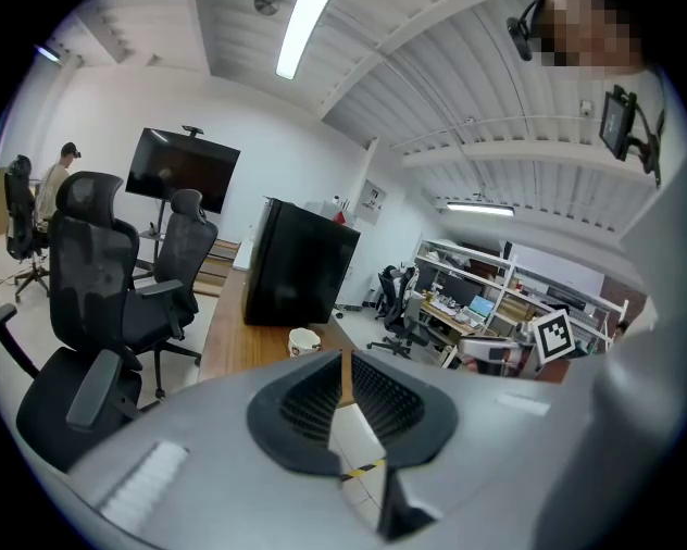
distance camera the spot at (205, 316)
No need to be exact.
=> 136 centimetres.
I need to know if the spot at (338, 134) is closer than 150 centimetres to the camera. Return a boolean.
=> False
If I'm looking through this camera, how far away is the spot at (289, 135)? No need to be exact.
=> 172 centimetres.
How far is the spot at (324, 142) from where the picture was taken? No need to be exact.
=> 195 centimetres.
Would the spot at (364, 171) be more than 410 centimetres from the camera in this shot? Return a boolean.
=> False
